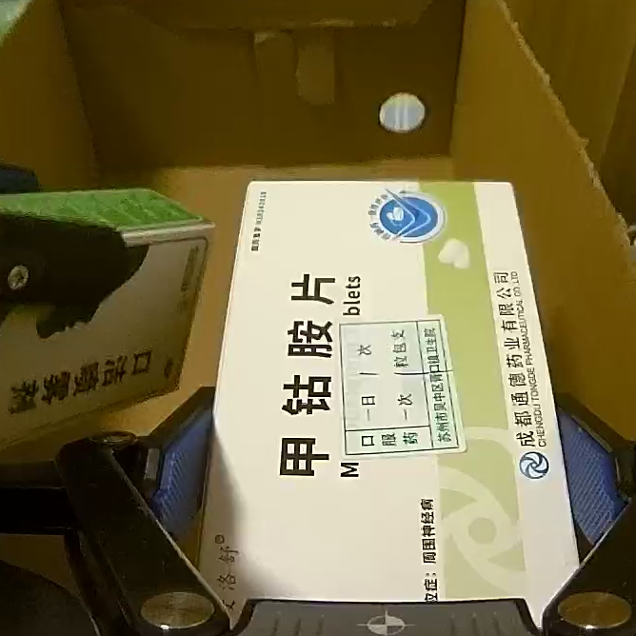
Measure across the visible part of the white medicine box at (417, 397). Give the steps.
True size ≈ 6.3 cm
Opposite edges: (217, 392), (553, 401)
Apparent size = √((553 - 217)² + (401 - 392)²) = 336 px
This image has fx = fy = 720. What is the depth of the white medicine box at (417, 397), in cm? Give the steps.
Distance from the camera = focal length · true size / apparent size = 720 · 6.3 / 336 = 13.5 cm
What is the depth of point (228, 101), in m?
0.371
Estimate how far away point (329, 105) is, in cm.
37.9
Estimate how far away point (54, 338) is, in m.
0.144
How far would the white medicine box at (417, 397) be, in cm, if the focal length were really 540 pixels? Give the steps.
Distance from the camera = focal length · true size / apparent size = 540 · 6.3 / 336 = 10.1 cm
